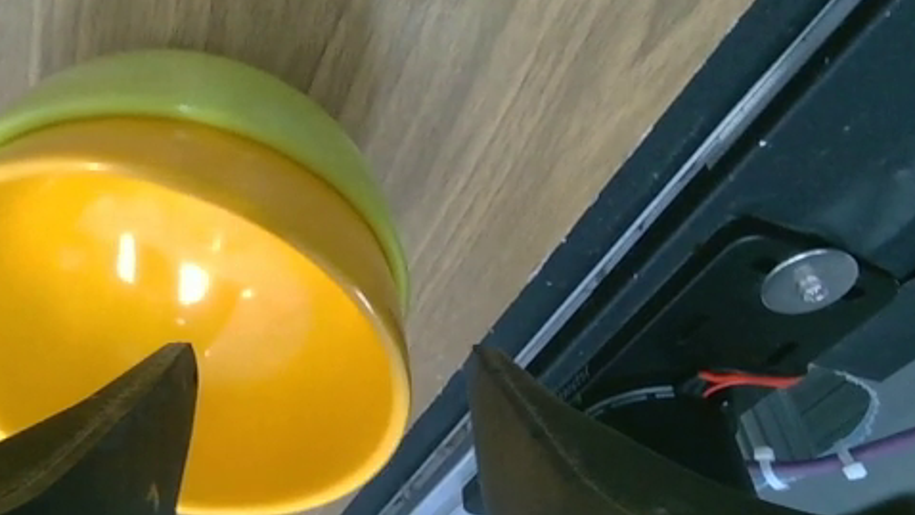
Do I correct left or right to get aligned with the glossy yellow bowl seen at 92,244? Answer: To center on the glossy yellow bowl seen at 92,244, the arm must translate left.
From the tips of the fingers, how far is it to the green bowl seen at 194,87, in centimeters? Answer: The green bowl seen at 194,87 sits 6.0 centimeters from the gripper's fingertips.
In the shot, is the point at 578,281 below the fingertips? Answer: No.
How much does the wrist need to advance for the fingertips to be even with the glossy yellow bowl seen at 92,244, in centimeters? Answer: The fingertips would come level with the glossy yellow bowl seen at 92,244 after a forward move of 5.1 centimeters.
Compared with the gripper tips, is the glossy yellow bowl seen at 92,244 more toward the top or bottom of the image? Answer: The glossy yellow bowl seen at 92,244 is nearer the top of the image than the gripper tips.
